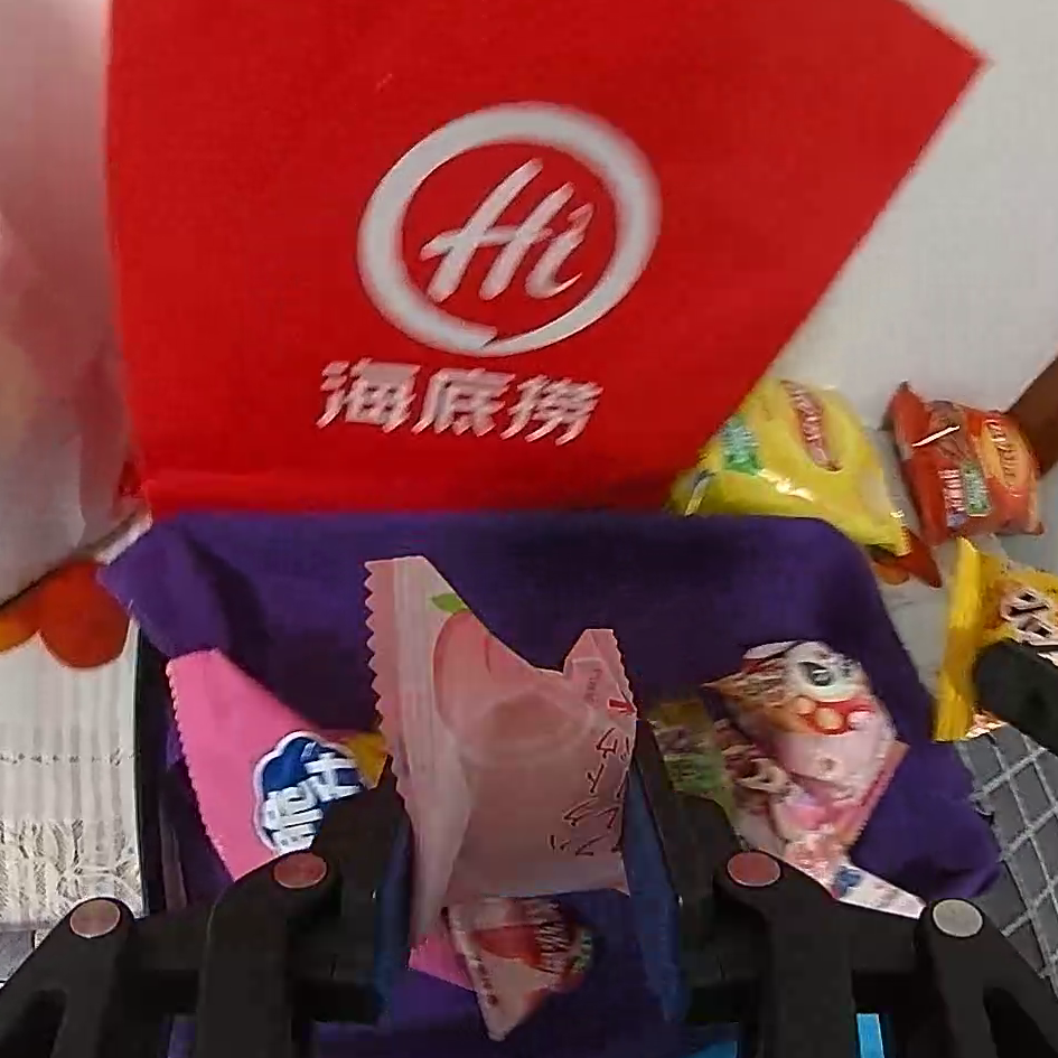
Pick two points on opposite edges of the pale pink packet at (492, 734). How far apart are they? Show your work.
Real span ≈ 4.2 cm
Opposite edges: (390, 750), (635, 713)
Span in the image = sqrt((635 - 390)^2 + (750 - 713)^2) = 248 px
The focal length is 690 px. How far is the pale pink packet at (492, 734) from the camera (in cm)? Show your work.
Distance = focal length * real span / span in the image = 690 * 4.2 / 248 = 11.7 cm
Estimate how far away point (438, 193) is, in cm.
16.2
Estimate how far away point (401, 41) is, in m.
0.123
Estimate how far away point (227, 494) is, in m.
0.236
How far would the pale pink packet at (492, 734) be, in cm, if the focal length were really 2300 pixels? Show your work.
Distance = focal length * real span / span in the image = 2300 * 4.2 / 248 = 39.0 cm
